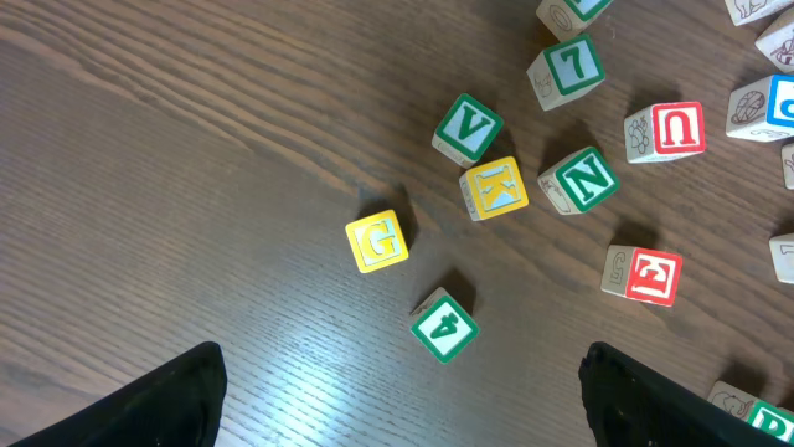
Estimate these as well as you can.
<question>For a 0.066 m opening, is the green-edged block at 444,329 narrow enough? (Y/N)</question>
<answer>Y.</answer>
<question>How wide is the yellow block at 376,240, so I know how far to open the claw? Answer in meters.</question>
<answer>0.029 m.</answer>
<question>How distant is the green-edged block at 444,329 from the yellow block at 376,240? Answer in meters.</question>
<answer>0.065 m.</answer>
